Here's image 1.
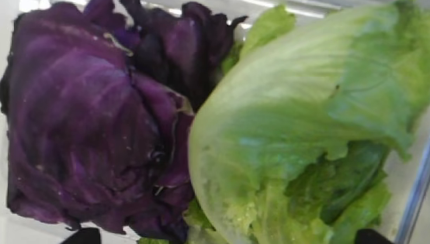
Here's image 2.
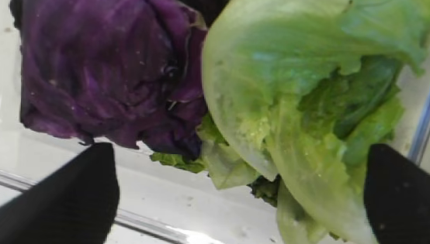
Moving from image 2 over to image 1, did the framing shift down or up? up
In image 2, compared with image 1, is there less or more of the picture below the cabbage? more
